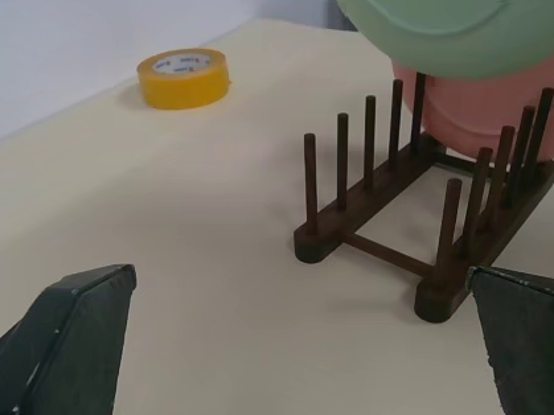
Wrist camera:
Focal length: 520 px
Who's farther from the camera here, the yellow tape roll near (183, 77) or the spot at (471, 66)?
Options: the spot at (471, 66) | the yellow tape roll near (183, 77)
-> the yellow tape roll near (183, 77)
Please tell me whether the spot at (549, 124) or the spot at (91, 391) is farther from the camera.
Options: the spot at (549, 124) | the spot at (91, 391)
-> the spot at (549, 124)
In terms of distance to the camera, which is greater: the spot at (425, 161) or the spot at (427, 224)?
Options: the spot at (427, 224) | the spot at (425, 161)
-> the spot at (425, 161)
how much farther is the spot at (247, 16) compared to the spot at (464, 50)
Options: 157.6 cm | 77.4 cm | 110.4 cm | 54.2 cm
-> 54.2 cm
how far between the spot at (427, 224) and the yellow tape roll near (183, 77)
Options: 11.4 cm | 23.5 cm | 16.3 cm | 33.8 cm
-> 33.8 cm
How much distance lies between the spot at (471, 66) and the spot at (91, 391), point to point?
Options: 30.4 cm | 64.1 cm
-> 30.4 cm
